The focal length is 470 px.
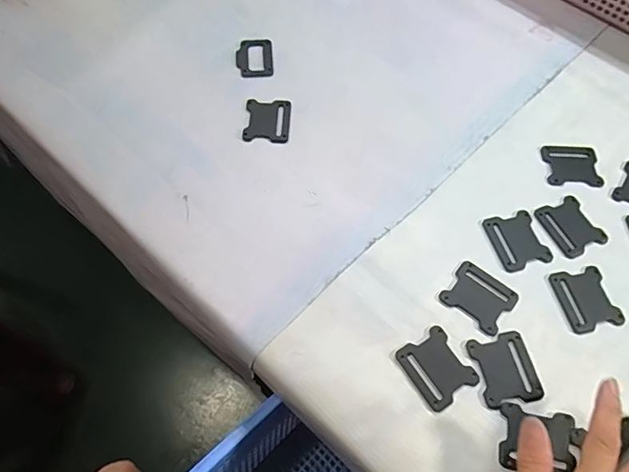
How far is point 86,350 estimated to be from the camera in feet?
3.497

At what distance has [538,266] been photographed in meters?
0.394

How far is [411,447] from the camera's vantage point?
0.329 metres

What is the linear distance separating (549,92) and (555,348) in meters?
0.279

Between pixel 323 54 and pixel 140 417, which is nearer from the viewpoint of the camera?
pixel 323 54

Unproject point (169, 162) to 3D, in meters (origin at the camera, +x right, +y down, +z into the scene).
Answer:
(-0.136, -0.069, 0.441)

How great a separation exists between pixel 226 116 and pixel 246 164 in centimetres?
6.2

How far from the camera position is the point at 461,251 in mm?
400

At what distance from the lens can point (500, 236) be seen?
40.8 centimetres

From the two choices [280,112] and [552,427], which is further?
[280,112]

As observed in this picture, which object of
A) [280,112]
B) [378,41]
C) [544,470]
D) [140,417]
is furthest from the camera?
[140,417]

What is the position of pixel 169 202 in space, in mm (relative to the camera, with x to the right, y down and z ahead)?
(-129, -30, 419)

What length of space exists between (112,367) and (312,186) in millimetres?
864

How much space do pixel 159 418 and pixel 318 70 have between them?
88.1 centimetres

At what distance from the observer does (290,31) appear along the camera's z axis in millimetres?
526

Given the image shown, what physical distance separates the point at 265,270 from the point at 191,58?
260 millimetres

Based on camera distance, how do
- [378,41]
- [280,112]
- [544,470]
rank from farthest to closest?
[378,41] → [280,112] → [544,470]

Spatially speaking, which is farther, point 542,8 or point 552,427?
point 542,8

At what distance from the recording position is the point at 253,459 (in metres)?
0.464

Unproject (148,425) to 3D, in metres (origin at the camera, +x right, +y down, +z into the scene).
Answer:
(-0.372, 0.424, 1.055)

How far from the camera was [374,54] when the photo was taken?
0.513 metres

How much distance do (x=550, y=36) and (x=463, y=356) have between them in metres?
0.397

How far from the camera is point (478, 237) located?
0.408 meters
